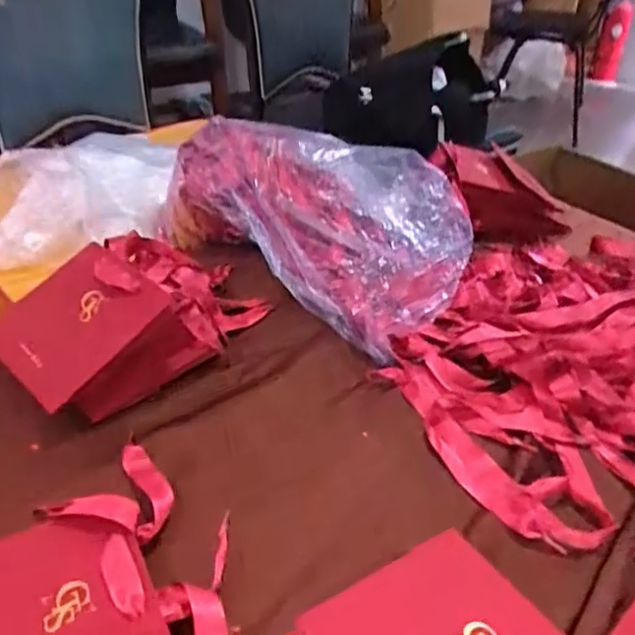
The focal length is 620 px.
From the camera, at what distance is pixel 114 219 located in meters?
0.90

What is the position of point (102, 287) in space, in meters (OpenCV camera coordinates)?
(-0.198, -0.028, 0.570)

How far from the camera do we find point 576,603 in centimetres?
43.2

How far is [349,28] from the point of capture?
1.83 m

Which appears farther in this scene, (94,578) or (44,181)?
(44,181)

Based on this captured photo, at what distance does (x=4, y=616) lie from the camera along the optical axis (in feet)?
1.28

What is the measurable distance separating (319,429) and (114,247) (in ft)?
0.90

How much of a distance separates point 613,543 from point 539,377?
0.16 metres

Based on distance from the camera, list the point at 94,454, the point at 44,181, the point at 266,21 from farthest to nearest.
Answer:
the point at 266,21 > the point at 44,181 > the point at 94,454

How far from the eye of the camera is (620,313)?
59.9 centimetres

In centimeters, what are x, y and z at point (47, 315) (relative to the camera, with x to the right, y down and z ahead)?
(-25.9, -0.2, 59.3)

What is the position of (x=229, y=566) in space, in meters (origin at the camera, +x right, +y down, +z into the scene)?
(-0.062, 0.174, 0.432)

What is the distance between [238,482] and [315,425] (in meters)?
0.09

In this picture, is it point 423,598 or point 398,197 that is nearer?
point 423,598

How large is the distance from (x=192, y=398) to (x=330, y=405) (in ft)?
0.42

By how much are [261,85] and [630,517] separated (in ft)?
5.70

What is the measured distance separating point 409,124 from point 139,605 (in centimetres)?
118.5

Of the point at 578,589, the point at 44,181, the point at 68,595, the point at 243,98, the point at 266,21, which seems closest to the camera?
the point at 68,595

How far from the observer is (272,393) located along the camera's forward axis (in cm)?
58.6

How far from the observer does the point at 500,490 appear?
0.50m

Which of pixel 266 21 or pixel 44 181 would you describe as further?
pixel 266 21

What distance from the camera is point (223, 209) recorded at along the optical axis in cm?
75.4

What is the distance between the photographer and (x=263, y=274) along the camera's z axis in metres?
0.72
